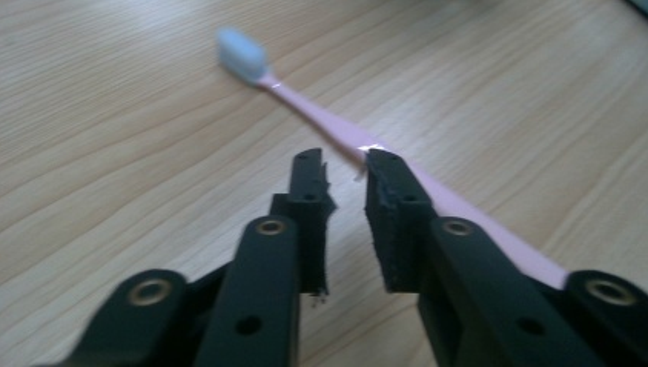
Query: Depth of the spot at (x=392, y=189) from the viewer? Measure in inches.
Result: 3
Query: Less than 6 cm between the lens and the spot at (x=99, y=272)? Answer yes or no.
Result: No.
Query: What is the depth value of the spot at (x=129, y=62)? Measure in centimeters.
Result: 16
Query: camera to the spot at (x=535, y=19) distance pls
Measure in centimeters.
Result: 20
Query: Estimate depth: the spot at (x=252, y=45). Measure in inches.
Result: 6
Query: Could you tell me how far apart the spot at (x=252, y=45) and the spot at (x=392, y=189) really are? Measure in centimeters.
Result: 11
